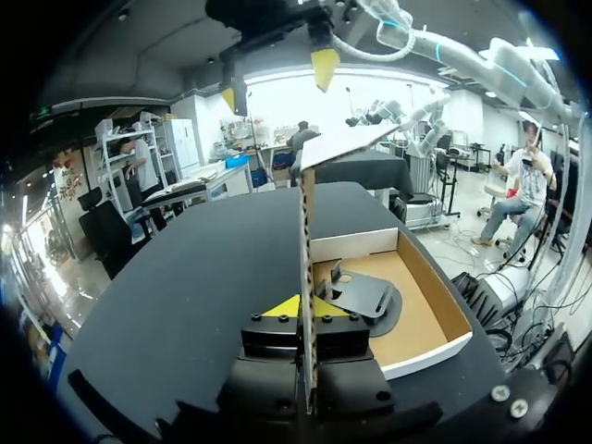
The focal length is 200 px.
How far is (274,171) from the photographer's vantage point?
13.357ft

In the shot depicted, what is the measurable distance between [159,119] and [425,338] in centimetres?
407.1

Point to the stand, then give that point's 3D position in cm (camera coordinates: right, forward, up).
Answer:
(365, 296), at (7.2, 21.3, -8.0)

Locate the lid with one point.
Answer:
[305,232]

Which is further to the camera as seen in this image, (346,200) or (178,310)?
(346,200)

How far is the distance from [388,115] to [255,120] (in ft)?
12.543

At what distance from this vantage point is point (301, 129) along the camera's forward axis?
3.649 m

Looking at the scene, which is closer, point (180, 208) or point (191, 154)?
point (180, 208)

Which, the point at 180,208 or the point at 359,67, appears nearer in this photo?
the point at 180,208

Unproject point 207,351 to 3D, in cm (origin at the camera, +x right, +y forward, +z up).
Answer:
(-11.4, 17.4, -14.5)

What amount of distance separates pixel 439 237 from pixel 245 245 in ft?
5.980

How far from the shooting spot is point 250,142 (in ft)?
13.953

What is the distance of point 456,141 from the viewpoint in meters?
3.832

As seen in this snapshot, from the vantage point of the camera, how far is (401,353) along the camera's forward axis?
14.9 centimetres

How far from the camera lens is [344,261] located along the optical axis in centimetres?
30.0

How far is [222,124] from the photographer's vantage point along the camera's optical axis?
4.007 metres

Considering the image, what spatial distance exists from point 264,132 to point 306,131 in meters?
1.251

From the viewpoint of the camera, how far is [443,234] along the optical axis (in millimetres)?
1564

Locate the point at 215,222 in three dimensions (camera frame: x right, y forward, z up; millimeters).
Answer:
(-257, 519, 18)
